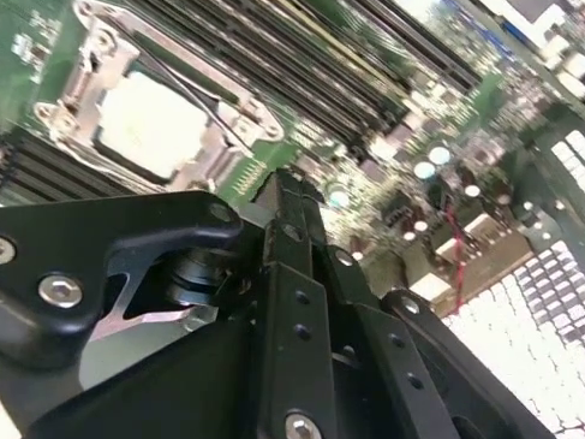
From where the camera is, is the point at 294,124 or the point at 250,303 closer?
the point at 250,303

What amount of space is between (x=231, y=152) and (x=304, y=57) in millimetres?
56

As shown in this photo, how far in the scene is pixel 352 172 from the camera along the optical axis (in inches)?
9.16

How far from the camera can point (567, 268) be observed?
0.196m

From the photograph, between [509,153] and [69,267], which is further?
[509,153]

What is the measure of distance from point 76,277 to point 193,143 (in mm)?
154

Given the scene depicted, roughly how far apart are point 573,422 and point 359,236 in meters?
0.124

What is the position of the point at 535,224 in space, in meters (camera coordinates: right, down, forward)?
(0.104, 0.002, 0.213)

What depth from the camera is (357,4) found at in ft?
0.583

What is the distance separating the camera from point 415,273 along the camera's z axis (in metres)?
0.242

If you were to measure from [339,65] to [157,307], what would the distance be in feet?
0.439

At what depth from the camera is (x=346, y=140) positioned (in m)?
0.216

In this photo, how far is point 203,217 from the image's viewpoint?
0.104 meters

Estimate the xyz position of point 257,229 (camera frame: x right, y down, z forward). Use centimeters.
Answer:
(-0.9, 0.2, 12.1)

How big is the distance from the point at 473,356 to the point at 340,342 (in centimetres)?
3.1

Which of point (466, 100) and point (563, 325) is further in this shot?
point (466, 100)

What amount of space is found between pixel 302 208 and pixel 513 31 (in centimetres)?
7.2

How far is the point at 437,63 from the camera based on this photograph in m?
0.190

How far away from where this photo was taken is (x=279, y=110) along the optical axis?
215mm

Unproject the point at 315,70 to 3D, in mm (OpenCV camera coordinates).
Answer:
(9, -62, 202)

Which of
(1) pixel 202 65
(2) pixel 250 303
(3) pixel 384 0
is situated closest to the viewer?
(2) pixel 250 303

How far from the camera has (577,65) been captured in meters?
0.139

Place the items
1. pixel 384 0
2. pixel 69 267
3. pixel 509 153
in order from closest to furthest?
1. pixel 69 267
2. pixel 384 0
3. pixel 509 153
